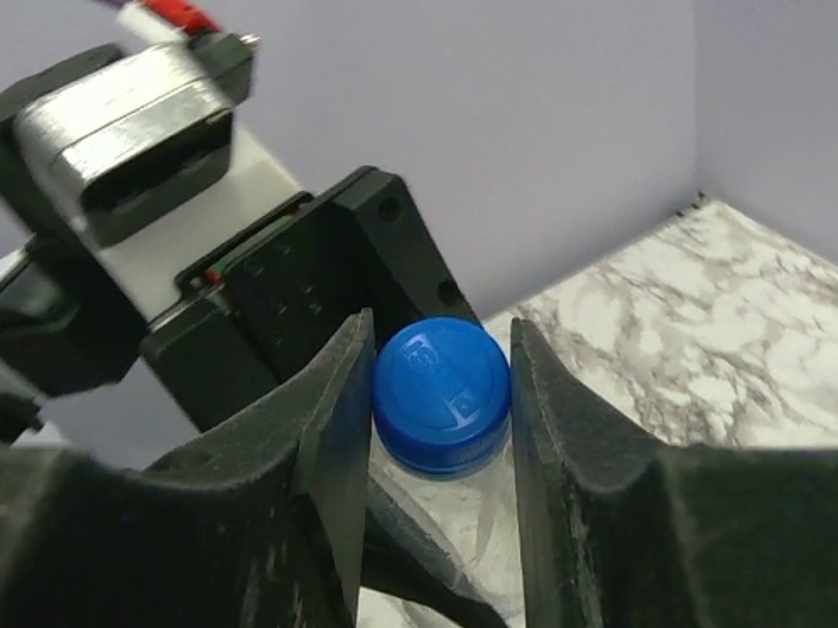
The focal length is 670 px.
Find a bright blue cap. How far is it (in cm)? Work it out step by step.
Location: (443, 368)
Edge pixels: (440, 318), (440, 475)
Span in pixels = 475 - 318 = 157 px
Real span: about 3.2 cm
Distance from the camera = focal length * real span / span in pixels = 670 * 3.2 / 157 = 13.7 cm
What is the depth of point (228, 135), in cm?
16.7
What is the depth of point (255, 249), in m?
0.186
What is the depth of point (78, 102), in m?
0.145
